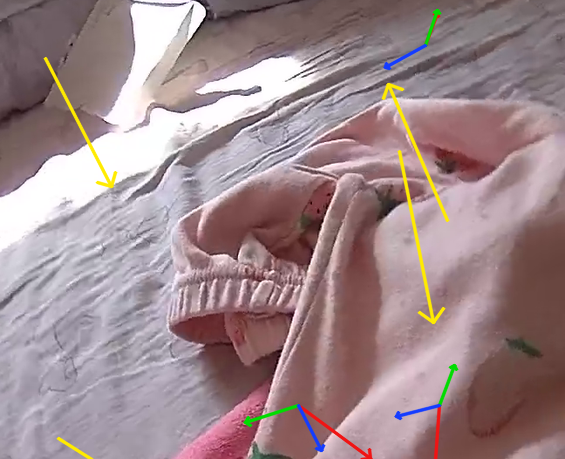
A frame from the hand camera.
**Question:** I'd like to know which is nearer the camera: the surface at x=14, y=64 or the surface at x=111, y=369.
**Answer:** The surface at x=111, y=369

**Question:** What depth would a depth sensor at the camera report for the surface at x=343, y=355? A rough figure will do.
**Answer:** 25 centimeters

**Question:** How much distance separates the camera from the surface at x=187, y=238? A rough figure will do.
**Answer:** 32 centimeters

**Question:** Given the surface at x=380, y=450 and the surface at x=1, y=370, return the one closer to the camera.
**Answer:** The surface at x=380, y=450

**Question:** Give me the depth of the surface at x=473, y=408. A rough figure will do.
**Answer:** 21 centimeters

